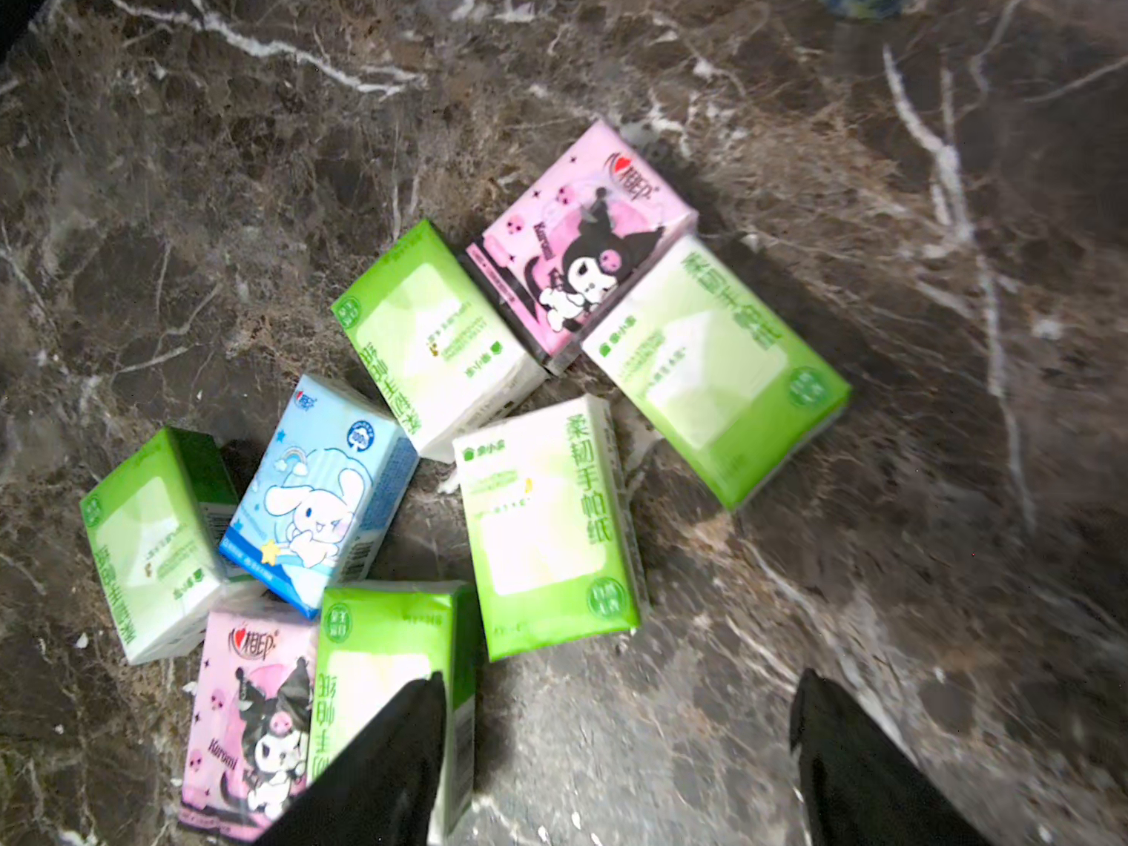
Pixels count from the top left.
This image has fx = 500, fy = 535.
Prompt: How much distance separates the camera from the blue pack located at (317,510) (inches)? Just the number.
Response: 7.3

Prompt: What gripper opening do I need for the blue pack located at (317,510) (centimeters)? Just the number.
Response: 5.3

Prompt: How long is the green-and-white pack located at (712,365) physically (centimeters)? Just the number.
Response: 7.1

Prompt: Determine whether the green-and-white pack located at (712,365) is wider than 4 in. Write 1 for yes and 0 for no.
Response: 0

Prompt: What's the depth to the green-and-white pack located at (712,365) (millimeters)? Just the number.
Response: 158

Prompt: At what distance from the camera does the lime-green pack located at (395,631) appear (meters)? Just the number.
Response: 0.171

